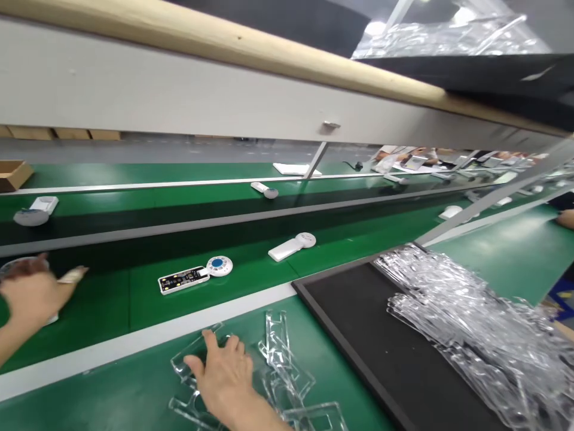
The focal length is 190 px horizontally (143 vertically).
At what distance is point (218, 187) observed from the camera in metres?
0.824

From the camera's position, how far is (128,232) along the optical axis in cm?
44.3

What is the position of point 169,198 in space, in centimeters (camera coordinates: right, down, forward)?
(-48.0, -9.3, 68.7)

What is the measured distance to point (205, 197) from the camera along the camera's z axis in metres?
0.749

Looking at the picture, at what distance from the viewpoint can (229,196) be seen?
0.802 m

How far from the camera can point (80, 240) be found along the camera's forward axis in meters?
0.383

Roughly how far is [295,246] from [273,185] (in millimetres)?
661

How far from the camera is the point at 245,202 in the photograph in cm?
82.1

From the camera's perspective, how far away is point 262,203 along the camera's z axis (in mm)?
881

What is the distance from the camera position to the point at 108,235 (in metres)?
0.418

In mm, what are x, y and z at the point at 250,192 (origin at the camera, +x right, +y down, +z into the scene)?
(-176, -148, 869)

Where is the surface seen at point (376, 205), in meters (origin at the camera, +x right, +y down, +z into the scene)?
(0.474, -0.077, 1.157)

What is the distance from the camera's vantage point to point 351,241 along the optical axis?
78.9 centimetres

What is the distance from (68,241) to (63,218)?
0.184 metres
